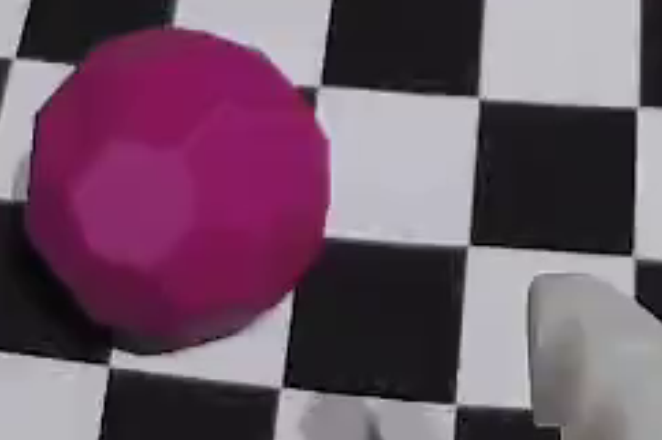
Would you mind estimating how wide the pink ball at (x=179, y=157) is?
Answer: 3.2 centimeters
